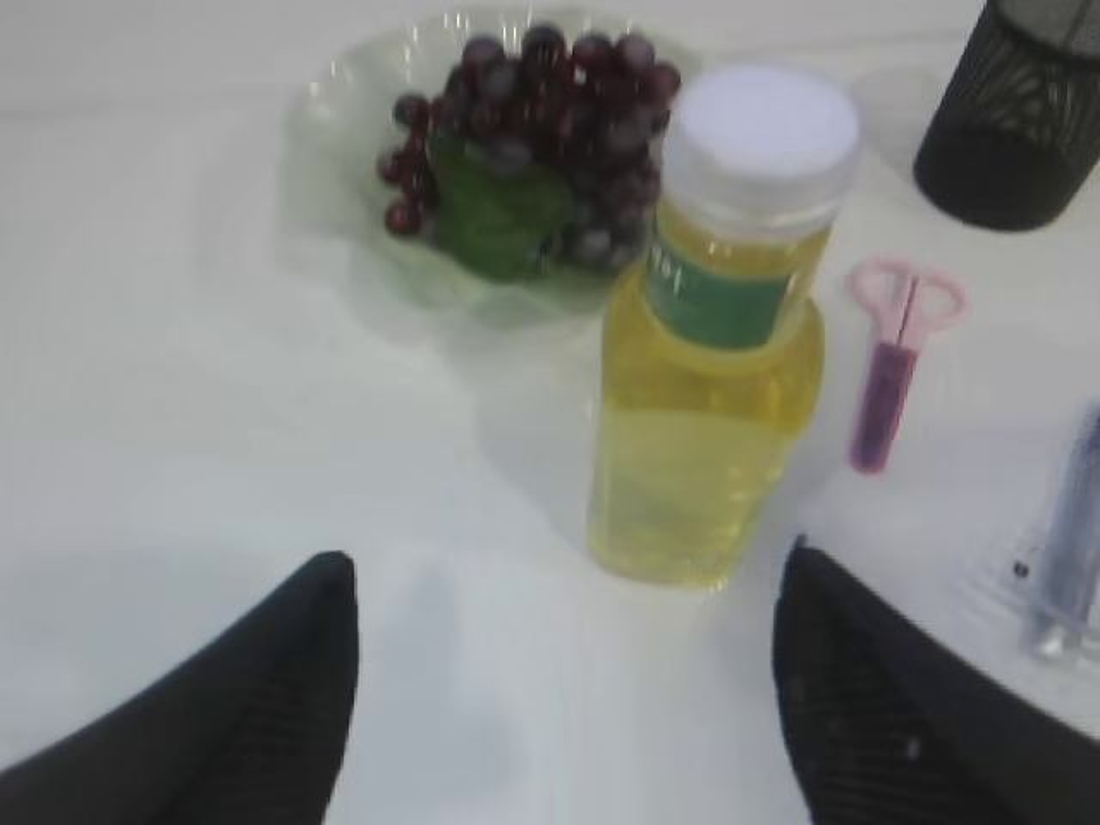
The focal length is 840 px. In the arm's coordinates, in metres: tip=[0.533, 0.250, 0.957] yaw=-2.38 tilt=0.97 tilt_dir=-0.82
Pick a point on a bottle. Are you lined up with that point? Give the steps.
Bottle: pixel (721, 344)
Spot straight below the gripper: (549, 813)
Error right in the image: about 0.040 m
Error up in the image: about 0.085 m
Image right, in the arm's axes = (cos(yaw), sin(yaw)) = (cos(-2.38), sin(-2.38)) = (-0.724, -0.690)
Image up, in the arm's axes = (-sin(yaw), cos(yaw)) = (0.690, -0.724)
Move = error right * image right + error up * image up = 0.040 * (-0.724, -0.690) + 0.085 * (0.690, -0.724) = (0.030, -0.089) m
Goal = tip + move = (0.533, 0.250) + (0.030, -0.089) = (0.563, 0.161) m
Length of the move = sqrt(0.030^2 + (-0.089)^2) = 0.094 m
Lined up (within 0.02 m)? 0.094 >= 0.02, so no
